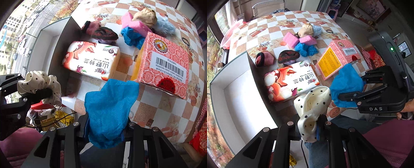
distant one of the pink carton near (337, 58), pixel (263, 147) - The pink carton near (337, 58).
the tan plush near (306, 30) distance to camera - 24.2 centimeters.
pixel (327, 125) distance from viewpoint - 7.5 centimeters.
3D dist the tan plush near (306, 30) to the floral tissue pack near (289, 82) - 21.1 centimeters.
